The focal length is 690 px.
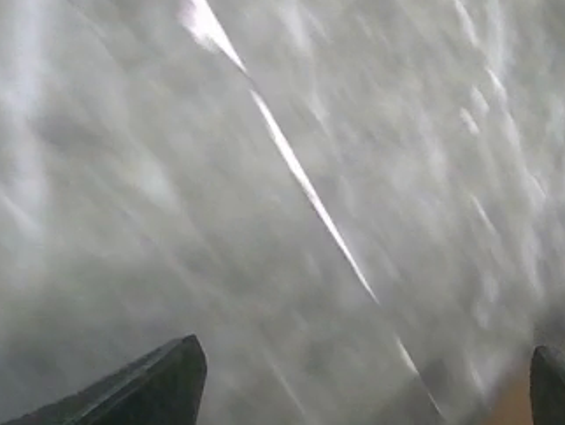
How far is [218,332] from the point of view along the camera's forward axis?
0.546 feet

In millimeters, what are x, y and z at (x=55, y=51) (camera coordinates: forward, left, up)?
(170, 51, 36)

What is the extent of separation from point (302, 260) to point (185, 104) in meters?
0.049

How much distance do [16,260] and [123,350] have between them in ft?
0.094

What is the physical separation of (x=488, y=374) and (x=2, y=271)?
133 mm

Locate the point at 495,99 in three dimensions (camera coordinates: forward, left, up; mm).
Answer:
(234, -74, 39)

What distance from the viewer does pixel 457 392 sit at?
0.191m

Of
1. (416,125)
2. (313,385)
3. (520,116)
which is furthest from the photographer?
(520,116)

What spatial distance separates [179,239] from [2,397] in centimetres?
5.1

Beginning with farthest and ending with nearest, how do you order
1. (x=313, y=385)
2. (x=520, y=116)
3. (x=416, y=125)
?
(x=520, y=116)
(x=416, y=125)
(x=313, y=385)

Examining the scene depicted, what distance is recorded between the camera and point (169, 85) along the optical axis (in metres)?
0.180

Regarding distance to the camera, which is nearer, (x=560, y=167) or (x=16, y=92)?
(x=16, y=92)

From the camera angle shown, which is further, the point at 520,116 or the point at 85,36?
the point at 520,116

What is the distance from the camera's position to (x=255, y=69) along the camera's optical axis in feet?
0.634

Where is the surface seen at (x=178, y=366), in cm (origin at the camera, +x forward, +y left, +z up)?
(13.7, 2.0, -3.0)

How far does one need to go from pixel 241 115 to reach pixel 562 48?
0.144 m

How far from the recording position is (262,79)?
0.193 metres

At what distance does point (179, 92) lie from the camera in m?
0.181

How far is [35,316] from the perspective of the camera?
15.1 cm

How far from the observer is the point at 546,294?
219mm

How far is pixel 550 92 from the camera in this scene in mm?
249

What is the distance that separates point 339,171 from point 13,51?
0.084 meters

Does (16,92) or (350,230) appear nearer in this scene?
(16,92)
